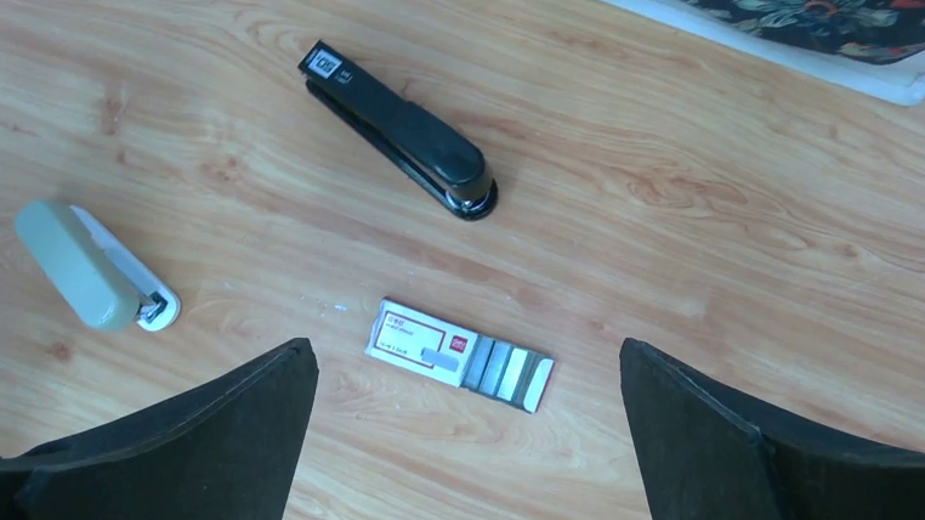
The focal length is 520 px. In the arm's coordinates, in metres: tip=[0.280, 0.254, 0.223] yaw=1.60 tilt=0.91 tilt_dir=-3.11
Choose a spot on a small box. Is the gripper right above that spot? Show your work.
Small box: at (425, 345)
Where the gripper would land: (463, 324)
Gap right in the picture ≈ -0.025 m
Gap up in the picture ≈ -0.014 m
Picture right, in the arm's axes = (cos(yaw), sin(yaw)) = (cos(1.60), sin(1.60)) = (-0.029, 1.000)
Picture up, in the arm's axes = (-sin(yaw), cos(yaw)) = (-1.000, -0.029)
Move = gap right · picture right + gap up · picture up = -0.025 · (-0.029, 1.000) + (-0.014) · (-1.000, -0.029) = (0.015, -0.025) m
Goal = tip + move = (0.280, 0.254) + (0.015, -0.025) = (0.295, 0.229) m
Length of the move = √(0.015² + (-0.025)²) = 0.029 m
Lined up (within 0.02 m)? 0.029 ≥ 0.02, so no
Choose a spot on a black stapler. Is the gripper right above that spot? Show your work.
Black stapler: at (414, 139)
Where the gripper would land: (463, 324)
Gap right in the picture ≈ -0.026 m
Gap up in the picture ≈ 0.107 m
Picture right, in the arm's axes = (cos(yaw), sin(yaw)) = (cos(1.60), sin(1.60)) = (-0.029, 1.000)
Picture up, in the arm's axes = (-sin(yaw), cos(yaw)) = (-1.000, -0.029)
Move = gap right · picture right + gap up · picture up = -0.026 · (-0.029, 1.000) + 0.107 · (-1.000, -0.029) = (-0.106, -0.029) m
Goal = tip + move = (0.280, 0.254) + (-0.106, -0.029) = (0.174, 0.225) m
Length of the move = √((-0.106)² + (-0.029)²) = 0.110 m
Lined up (within 0.02 m)? 0.110 ≥ 0.02, so no
